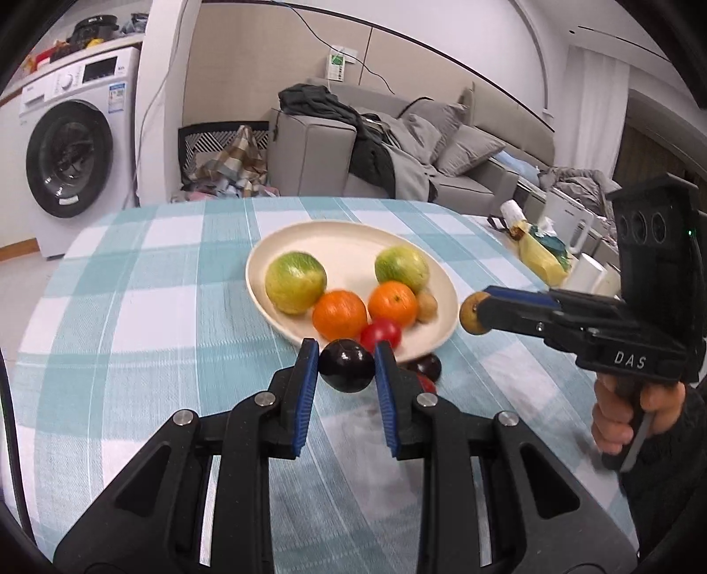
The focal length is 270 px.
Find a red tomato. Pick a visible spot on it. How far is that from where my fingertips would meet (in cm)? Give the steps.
Where the fingertips would meet: pixel (345, 347), depth ≈ 13.1 cm
Red tomato: pixel (384, 330), depth ≈ 18.6 cm
Ahead = object depth − fingertip depth = 18.6 − 13.1 = 5.5 cm
Right of the fingertips ≈ 2.7 cm
Down from the fingertips ≈ 0.3 cm
Straight-line distance = √(ahead² + right² + down²) = √(5.5² + 2.7² + 0.3²) = 6.1 cm
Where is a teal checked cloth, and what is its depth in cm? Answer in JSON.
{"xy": [146, 326], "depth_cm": 17.5}
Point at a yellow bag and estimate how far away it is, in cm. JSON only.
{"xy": [536, 258], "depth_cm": 56.3}
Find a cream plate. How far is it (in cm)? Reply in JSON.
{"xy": [347, 250], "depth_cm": 31.0}
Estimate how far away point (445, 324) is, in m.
0.225
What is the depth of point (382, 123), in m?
1.114
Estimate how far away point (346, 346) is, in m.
0.117
